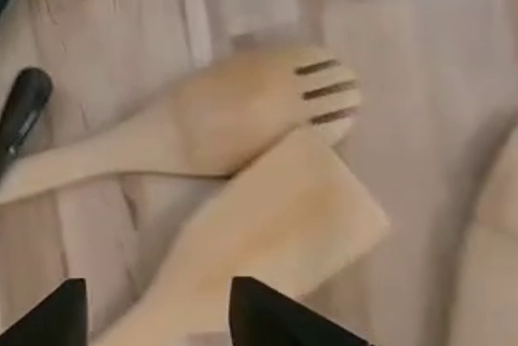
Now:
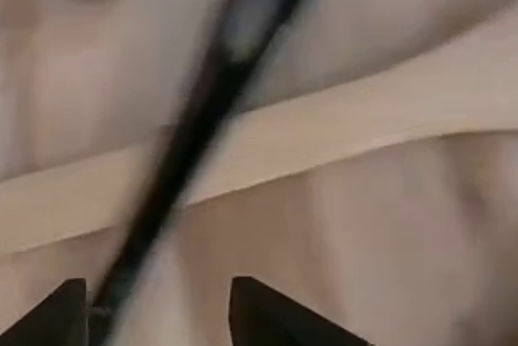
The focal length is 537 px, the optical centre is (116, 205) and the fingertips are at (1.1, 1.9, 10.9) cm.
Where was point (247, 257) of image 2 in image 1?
[27, 235]
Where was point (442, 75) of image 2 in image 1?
[111, 142]
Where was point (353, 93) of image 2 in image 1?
[72, 149]
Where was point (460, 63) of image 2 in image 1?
[119, 137]
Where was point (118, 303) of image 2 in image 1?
out of view
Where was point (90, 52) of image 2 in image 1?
out of view
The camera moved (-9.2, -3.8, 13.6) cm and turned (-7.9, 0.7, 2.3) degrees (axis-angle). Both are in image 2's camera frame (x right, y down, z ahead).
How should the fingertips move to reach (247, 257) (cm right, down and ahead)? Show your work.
Same point in image 1: (27, 235)
Lens distortion: small
Corrected for the turn = (27, 235) rotated by (7.9, -0.7, -2.3) degrees = (20, 165)
Disparity in x = 20 − 247 = -227 px
Pixels from centre = 20 − 116 = -96 px
Depth = (focal length × move right − pixels from centre × move ahead) / disparity = (537 × (-9.2) − (-96) × 13.6) / (-227) = (-4940.4 − (-1305.6)) / (-227) = -3634.8 / (-227) = 16.0 cm
Right of the camera = (x − centre x) × depth / focal length = (247 − 116) × 16.0 / 537 = 3.9 cm
Down from the camera = (y − centre y) × depth / focal length = (257 − 205) × 16.0 / 537 = 1.5 cm
Offset = (right, down, depth) − fingertips = (3.9, 1.5, 16.0) − (1.1, 1.9, 10.9) = (2.8, -0.4, 5.1) cm
Between the fingers? no
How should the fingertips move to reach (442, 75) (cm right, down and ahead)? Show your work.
Same point in image 1: (111, 142)
Lens distortion: small
Corrected for the turn = (111, 142) rotated by (7.9, -0.7, -2.3) degrees = (100, 66)
Disparity in x = 100 − 442 = -342 px
Pixels from centre = 100 − 116 = -16 px
Depth = (focal length × move right − pixels from centre × move ahead) / disparity = (537 × (-9.2) − (-16) × 13.6) / (-342) = (-4940.4 − (-217.6)) / (-342) = -4722.8 / (-342) = 13.8 cm
Right of the camera = (x − centre x) × depth / focal length = (442 − 116) × 13.8 / 537 = 8.4 cm
Down from the camera = (y − centre y) × depth / focal length = (75 − 205) × 13.8 / 537 = -3.3 cm
Offset = (right, down, depth) − fingertips = (8.4, -3.3, 13.8) − (1.1, 1.9, 10.9) = (7.3, -5.2, 2.9) cm
Between the fingers? no
